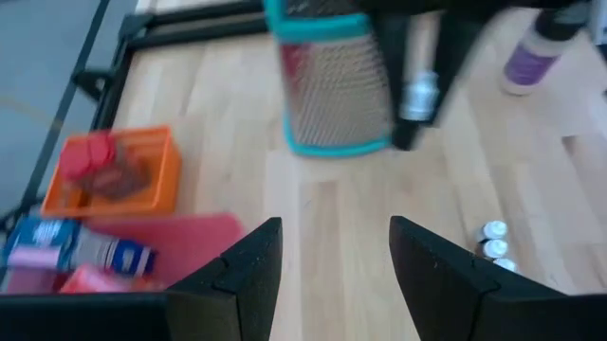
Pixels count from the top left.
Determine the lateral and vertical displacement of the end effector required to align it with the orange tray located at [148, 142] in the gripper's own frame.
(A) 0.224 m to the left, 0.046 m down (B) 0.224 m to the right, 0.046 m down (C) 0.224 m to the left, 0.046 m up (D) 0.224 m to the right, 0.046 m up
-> (A) 0.224 m to the left, 0.046 m down
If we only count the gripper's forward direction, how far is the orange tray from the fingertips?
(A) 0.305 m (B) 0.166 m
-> (A) 0.305 m
